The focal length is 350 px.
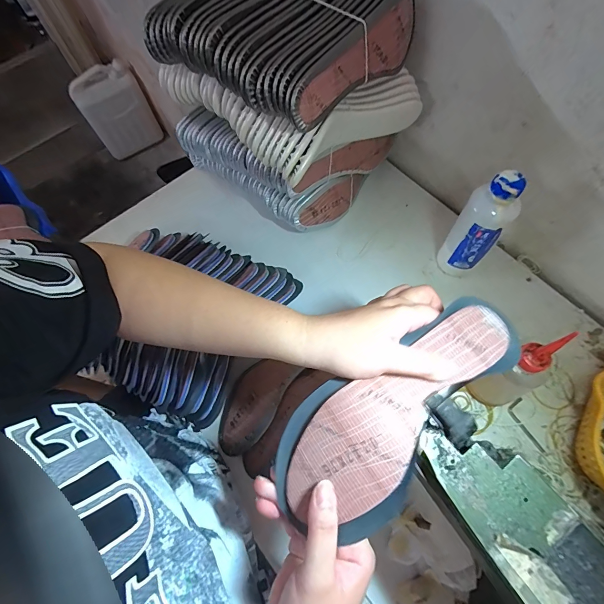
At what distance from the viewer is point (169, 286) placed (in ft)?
1.005

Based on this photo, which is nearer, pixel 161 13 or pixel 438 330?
pixel 438 330

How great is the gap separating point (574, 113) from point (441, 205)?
0.747 feet

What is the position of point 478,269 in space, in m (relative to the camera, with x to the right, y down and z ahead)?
(0.262, -0.048, 0.516)

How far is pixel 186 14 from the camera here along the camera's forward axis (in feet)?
1.125

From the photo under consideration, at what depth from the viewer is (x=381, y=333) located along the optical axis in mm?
278

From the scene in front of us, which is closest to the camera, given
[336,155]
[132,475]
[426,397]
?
[132,475]

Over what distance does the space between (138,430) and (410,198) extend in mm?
501

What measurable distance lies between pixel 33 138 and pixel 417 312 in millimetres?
1792

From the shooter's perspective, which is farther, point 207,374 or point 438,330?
point 207,374

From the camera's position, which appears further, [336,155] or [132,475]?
[336,155]

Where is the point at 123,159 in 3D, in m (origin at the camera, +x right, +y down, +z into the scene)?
(-0.831, -0.665, 1.626)

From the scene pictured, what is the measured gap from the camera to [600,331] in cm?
47.1

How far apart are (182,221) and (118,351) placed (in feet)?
0.812

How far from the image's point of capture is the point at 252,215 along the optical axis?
0.569m

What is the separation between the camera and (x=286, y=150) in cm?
37.1

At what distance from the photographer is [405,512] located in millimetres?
397

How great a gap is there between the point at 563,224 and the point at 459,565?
0.420 meters

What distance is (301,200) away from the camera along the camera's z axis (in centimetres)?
49.0

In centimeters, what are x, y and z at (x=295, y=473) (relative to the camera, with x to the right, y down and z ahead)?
(-0.5, 13.6, 27.7)

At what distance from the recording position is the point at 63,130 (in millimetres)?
1452

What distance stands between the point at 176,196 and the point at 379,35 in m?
0.400

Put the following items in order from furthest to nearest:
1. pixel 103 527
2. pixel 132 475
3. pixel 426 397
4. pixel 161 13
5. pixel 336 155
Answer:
pixel 336 155, pixel 161 13, pixel 426 397, pixel 132 475, pixel 103 527
